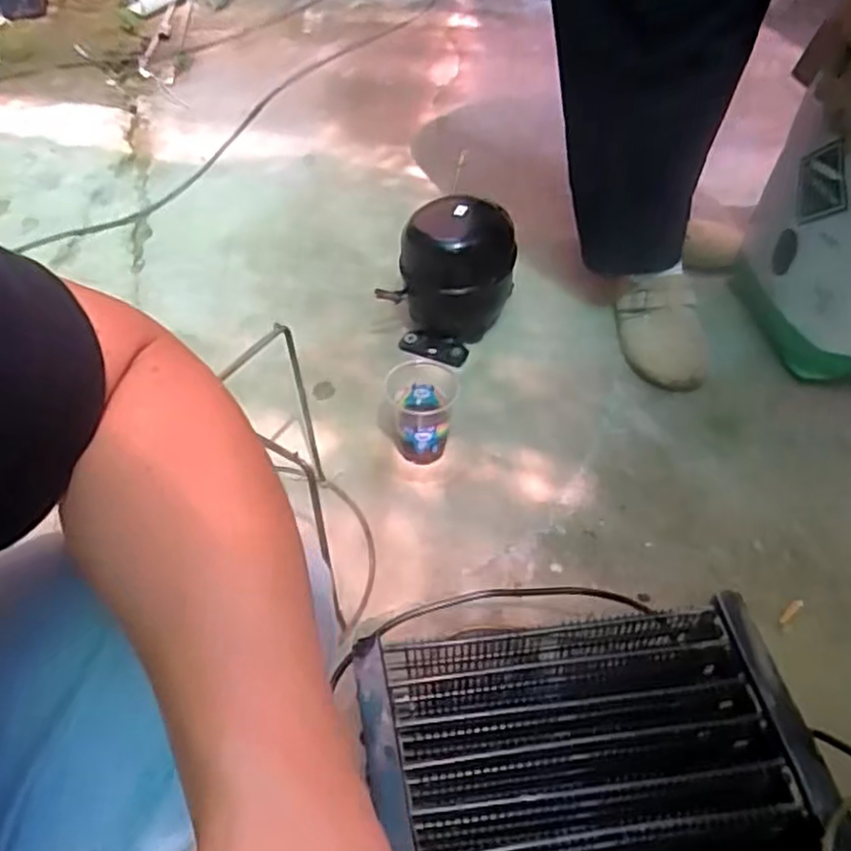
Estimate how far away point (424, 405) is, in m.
0.86
